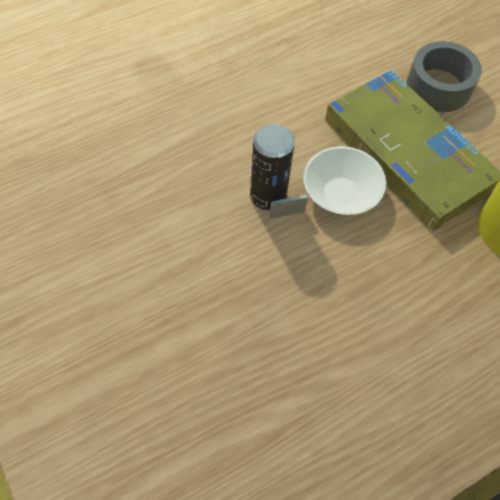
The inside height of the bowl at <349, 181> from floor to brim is 3 centimetres.
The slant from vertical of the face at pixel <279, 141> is 90 deg.
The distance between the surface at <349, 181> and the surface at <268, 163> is 18 centimetres.
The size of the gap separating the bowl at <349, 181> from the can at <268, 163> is 2 centimetres.
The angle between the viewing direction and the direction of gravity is 28 deg.
